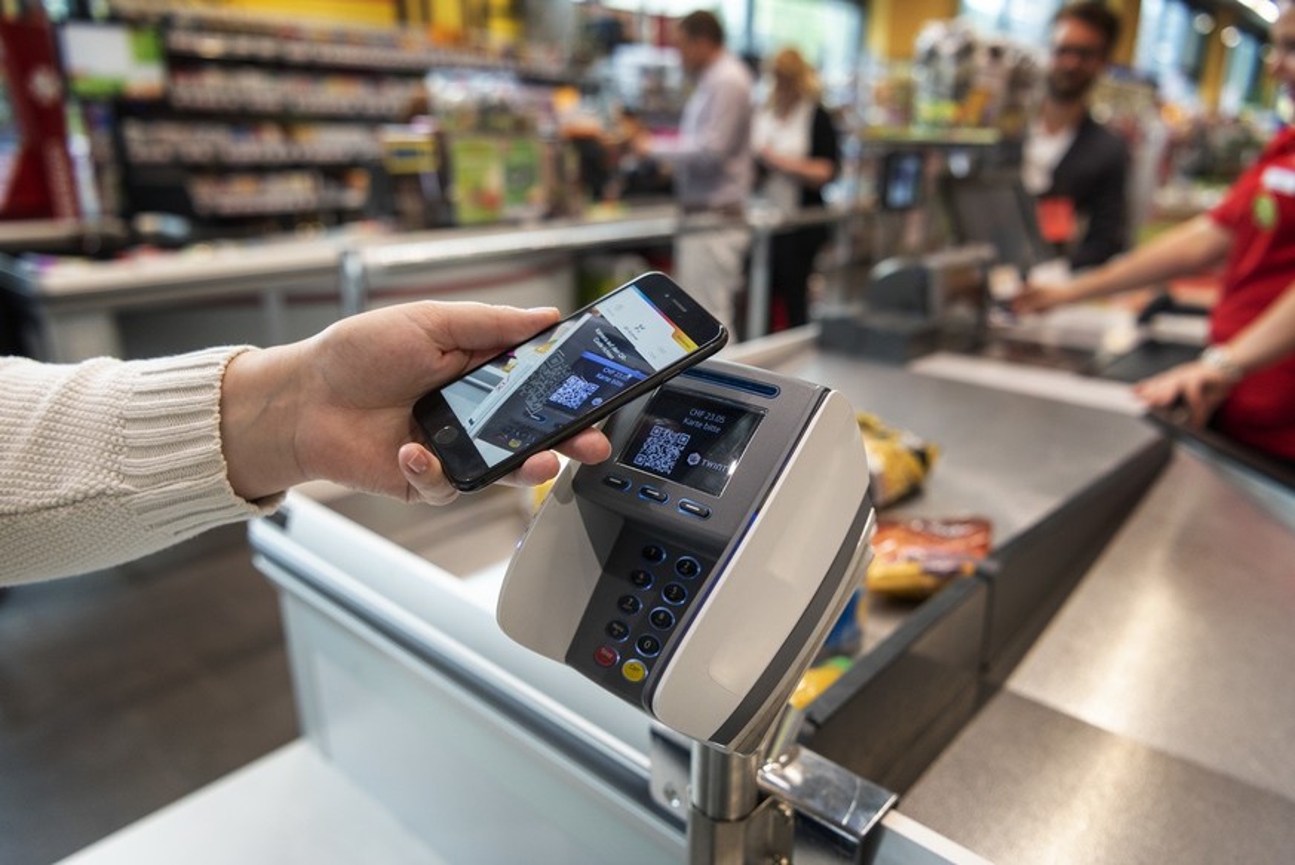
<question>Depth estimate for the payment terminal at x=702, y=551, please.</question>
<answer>I'd estimate 51.0cm.</answer>
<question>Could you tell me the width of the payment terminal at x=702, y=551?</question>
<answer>That'd be about 14.0cm.</answer>
